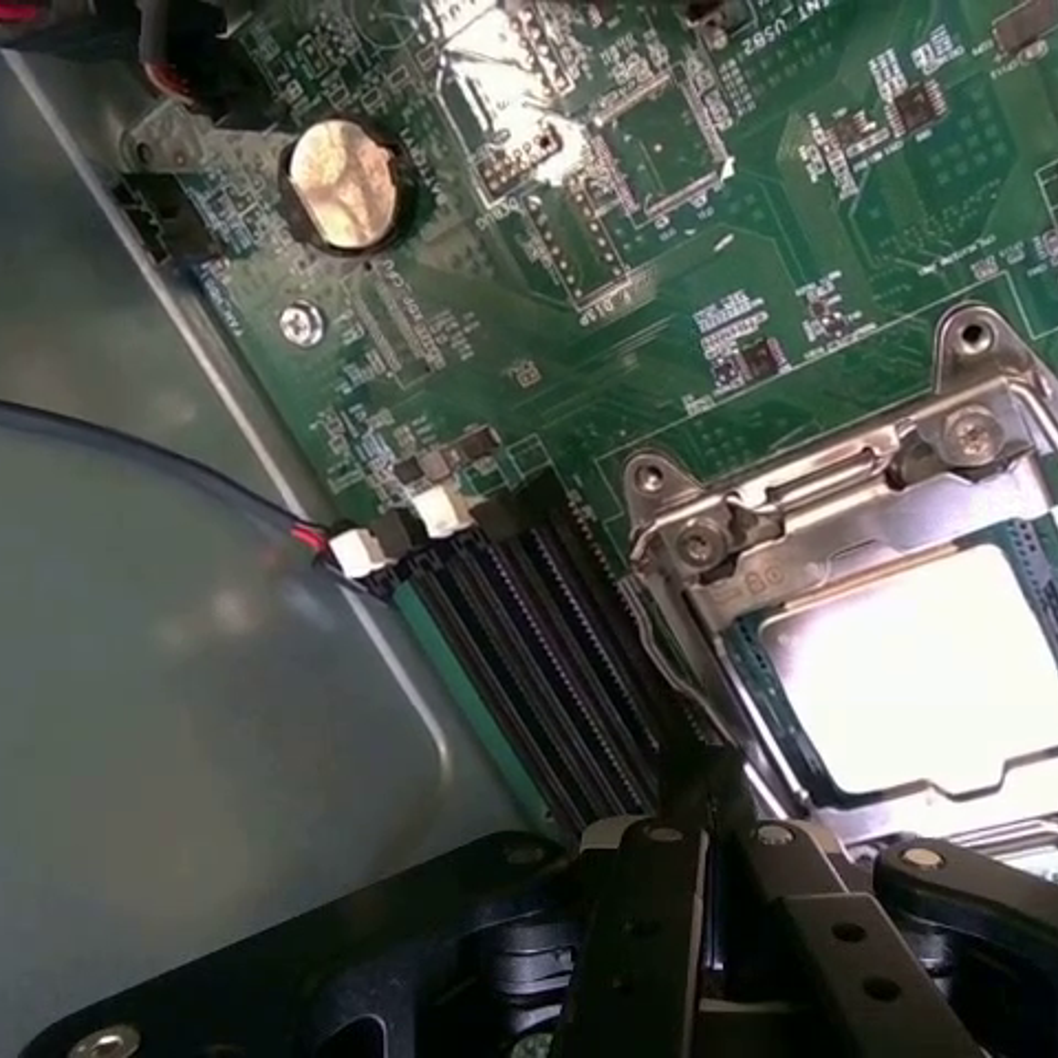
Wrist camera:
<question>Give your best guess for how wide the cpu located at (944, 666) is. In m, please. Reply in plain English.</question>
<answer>0.042m</answer>
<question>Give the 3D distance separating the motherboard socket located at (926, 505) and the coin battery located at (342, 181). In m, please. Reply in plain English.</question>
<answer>Best guess: 0.108m.</answer>
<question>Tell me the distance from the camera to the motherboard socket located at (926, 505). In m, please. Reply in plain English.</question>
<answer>Depth: 0.133m.</answer>
